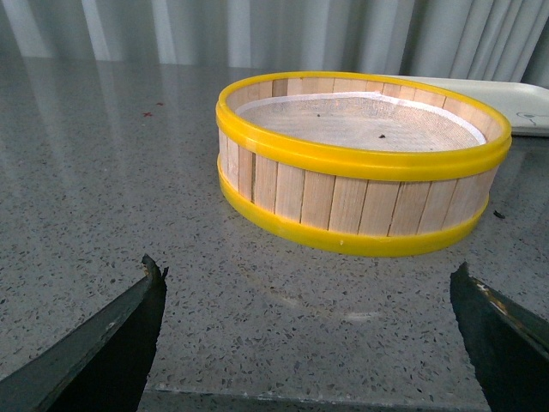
- In the approach direction, what's the distance between the fingertips and the basket located at (399, 197)?
- 3.6 inches.
- Left of the end effector or right of it, where's the basket located at (399, 197)?
- Right.
